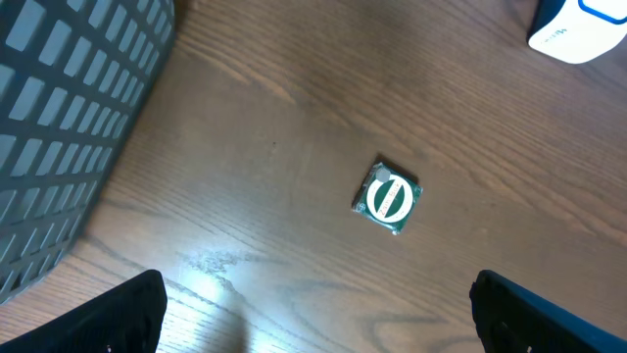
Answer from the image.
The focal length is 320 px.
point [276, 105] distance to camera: 38.7 cm
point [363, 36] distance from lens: 40.1 cm
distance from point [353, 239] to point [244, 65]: 25.1 cm
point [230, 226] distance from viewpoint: 37.9 cm
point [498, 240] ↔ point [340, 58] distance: 31.5 cm
